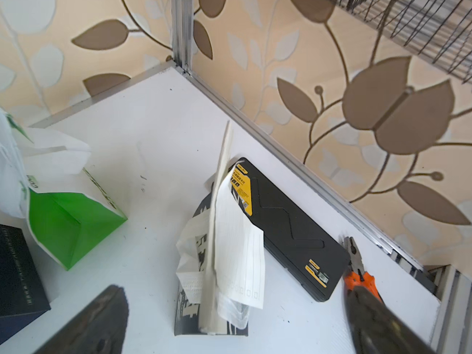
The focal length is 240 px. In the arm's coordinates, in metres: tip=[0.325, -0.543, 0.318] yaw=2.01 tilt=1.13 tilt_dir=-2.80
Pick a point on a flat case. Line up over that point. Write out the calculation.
Flat case: at (289, 230)
Where the gripper would land: (191, 341)
Gap right in the image: about 0.142 m
Gap up in the image: about 0.139 m
Image right, in the arm's axes = (cos(yaw), sin(yaw)) = (cos(2.01), sin(2.01)) = (-0.425, 0.905)
Image up, in the arm's axes = (-sin(yaw), cos(yaw)) = (-0.905, -0.425)
Move = gap right * image right + gap up * image up = 0.142 * (-0.425, 0.905) + 0.139 * (-0.905, -0.425) = (-0.186, 0.069) m
New position = tip + move = (0.325, -0.543) + (-0.186, 0.069) = (0.139, -0.474) m
Distance to move = sqrt((-0.186)^2 + 0.069^2) = 0.198 m
Lined up before the move (within 0.02 m)? 0.198 >= 0.02, so no
